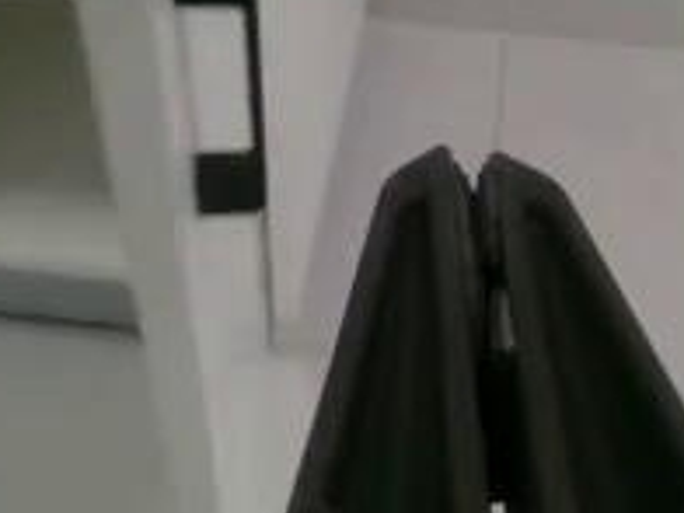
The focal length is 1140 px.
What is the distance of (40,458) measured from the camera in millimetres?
979

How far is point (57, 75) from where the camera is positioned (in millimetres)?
1086

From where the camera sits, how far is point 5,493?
958 millimetres

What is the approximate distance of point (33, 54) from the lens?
1.102 meters

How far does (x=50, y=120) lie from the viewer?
3.464 ft

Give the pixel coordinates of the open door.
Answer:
(155, 12)

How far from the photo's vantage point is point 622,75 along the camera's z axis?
1300mm

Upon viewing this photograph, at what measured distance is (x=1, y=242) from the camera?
3.215 feet
